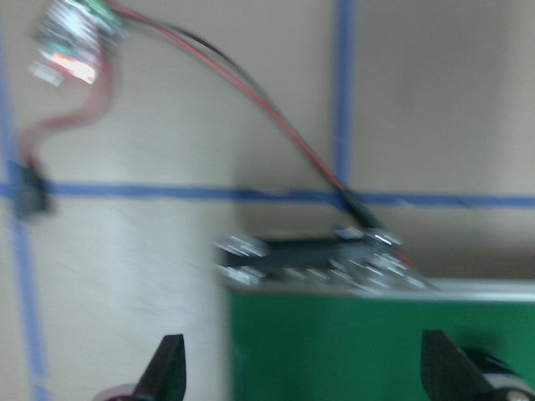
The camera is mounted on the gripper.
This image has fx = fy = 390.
jaw tip to the black connector seen at <30, 191> distance	223 millimetres.
